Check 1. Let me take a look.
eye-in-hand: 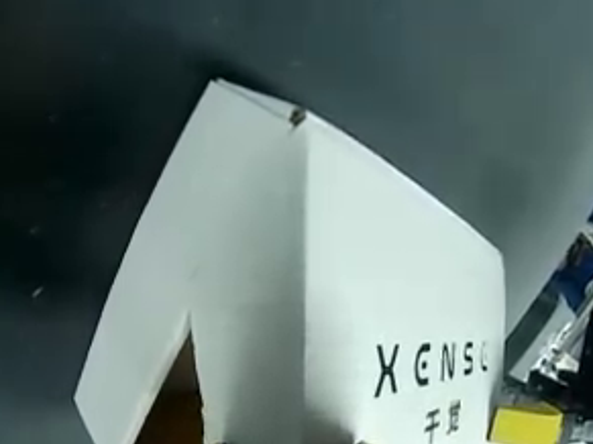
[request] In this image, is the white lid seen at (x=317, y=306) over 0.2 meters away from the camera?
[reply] No
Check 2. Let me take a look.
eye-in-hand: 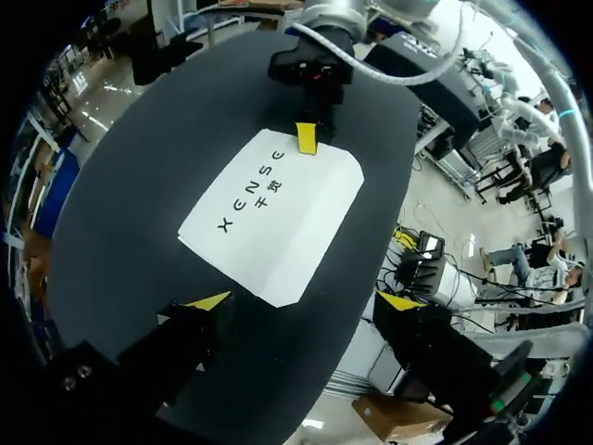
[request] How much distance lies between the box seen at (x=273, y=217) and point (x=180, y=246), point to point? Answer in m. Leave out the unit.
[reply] 0.161
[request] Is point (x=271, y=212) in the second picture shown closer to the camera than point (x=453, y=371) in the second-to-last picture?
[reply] No
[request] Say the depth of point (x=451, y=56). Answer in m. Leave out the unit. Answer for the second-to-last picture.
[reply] 0.191
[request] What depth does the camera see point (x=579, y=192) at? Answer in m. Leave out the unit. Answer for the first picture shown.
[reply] 0.490
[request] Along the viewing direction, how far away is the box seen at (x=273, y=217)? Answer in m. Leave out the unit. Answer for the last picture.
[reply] 0.202
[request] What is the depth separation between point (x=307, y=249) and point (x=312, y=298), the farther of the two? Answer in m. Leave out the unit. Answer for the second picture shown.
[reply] 0.064
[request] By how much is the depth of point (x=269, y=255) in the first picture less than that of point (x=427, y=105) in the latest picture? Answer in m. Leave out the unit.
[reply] 0.669
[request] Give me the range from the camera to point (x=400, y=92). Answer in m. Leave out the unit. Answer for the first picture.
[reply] 0.183
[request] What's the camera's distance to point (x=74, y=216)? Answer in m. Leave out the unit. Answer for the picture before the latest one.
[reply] 0.120
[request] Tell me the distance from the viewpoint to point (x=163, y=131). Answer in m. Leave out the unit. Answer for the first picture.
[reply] 0.127
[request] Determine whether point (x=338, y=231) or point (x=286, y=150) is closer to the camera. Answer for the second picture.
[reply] point (x=286, y=150)
